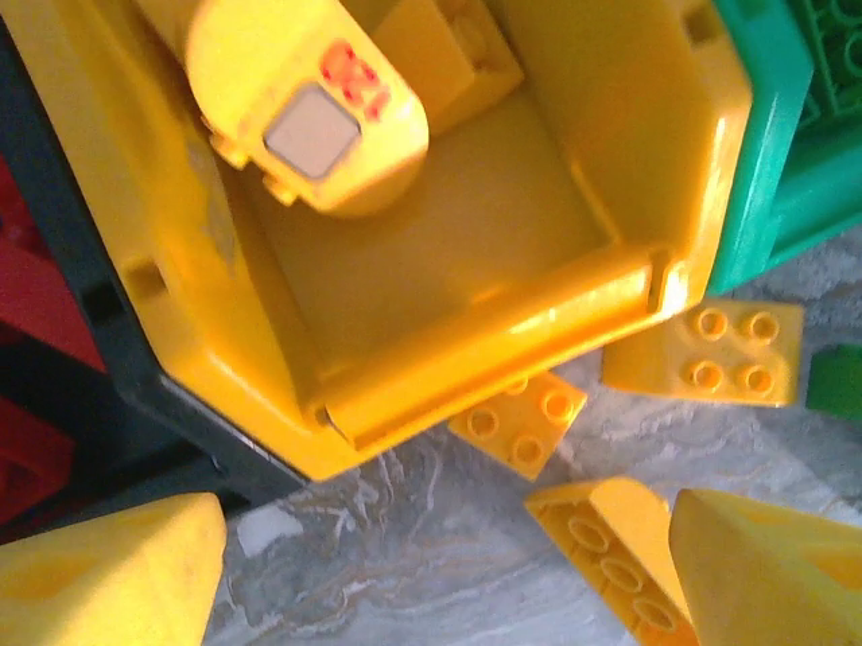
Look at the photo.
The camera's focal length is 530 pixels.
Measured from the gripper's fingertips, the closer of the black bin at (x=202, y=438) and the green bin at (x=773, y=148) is the black bin.
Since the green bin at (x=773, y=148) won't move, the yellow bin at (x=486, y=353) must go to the right in the image to meet it.
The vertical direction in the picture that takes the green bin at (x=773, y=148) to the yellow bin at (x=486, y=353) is down.
